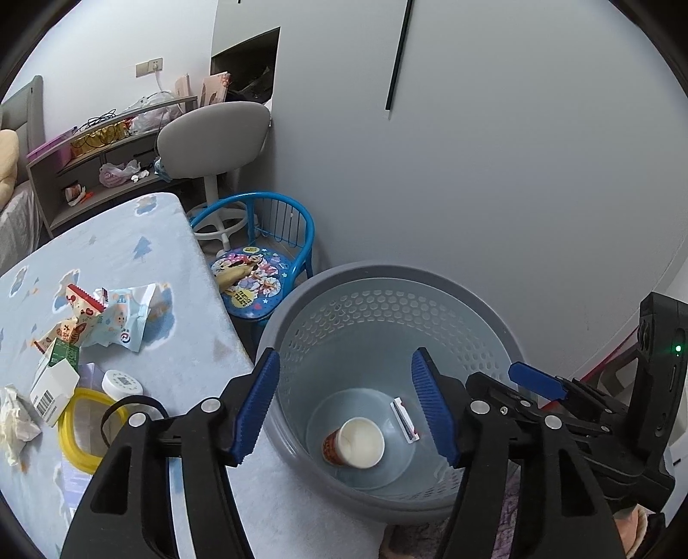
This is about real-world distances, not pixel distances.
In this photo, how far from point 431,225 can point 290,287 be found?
297 millimetres

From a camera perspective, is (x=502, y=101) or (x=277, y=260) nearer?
(x=502, y=101)

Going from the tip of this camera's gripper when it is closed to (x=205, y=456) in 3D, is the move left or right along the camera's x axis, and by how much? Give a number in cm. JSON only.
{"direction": "left", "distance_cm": 3.7}

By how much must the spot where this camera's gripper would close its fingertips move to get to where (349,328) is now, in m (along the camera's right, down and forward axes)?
(0.006, 0.011, 0.208)

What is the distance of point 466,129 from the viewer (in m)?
0.302

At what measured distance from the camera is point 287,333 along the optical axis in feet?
0.772

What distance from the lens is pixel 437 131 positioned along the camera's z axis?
13.37 inches

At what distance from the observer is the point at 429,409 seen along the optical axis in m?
0.089

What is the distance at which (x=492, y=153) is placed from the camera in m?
0.290

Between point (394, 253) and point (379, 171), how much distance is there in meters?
0.168

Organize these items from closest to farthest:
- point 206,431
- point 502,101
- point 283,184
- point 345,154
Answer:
point 206,431, point 502,101, point 345,154, point 283,184

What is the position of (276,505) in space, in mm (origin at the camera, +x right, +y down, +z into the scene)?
(-48, 148, 135)

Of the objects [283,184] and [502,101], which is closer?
[502,101]

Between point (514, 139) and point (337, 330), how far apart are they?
13.85 inches

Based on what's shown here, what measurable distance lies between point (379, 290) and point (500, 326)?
148mm

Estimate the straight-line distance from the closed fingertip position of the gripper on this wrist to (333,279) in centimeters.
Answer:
15.0

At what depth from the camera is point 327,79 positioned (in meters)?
0.454

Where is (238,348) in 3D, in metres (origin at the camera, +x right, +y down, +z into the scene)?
(-0.097, 0.050, 0.222)

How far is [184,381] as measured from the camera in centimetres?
18.8

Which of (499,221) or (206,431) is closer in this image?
(206,431)

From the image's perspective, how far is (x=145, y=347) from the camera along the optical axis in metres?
0.200

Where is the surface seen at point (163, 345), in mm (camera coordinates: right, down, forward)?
(-174, 50, 206)

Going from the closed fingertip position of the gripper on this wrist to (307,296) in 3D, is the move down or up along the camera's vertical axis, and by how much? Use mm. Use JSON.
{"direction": "up", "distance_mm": 31}

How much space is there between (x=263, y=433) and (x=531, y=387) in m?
0.220

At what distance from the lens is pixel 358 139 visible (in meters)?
0.474

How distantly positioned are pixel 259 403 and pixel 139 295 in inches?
8.43

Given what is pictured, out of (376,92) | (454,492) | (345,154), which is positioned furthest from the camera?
(345,154)
